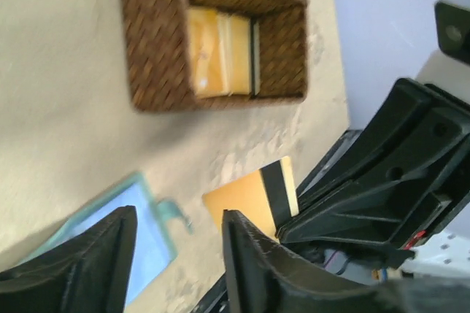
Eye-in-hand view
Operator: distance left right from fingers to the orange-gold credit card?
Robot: Taken left-right from the claw, the orange-gold credit card is located 0.046 meters right.
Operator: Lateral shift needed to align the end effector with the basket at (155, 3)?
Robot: With respect to the gripper tips, the lateral displacement of the basket is 0.022 meters left.
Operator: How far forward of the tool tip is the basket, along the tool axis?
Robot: Moving straight along its axis, the tool tip reaches the level of the basket after 0.161 meters.
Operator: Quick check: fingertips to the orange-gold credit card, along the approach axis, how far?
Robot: Only counting the approach direction, the orange-gold credit card is forward of the fingertip plane by 0.029 meters.
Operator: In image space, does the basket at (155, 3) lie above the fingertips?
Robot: Yes.
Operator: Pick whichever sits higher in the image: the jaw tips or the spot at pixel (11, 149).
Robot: The spot at pixel (11, 149) is higher in the image.
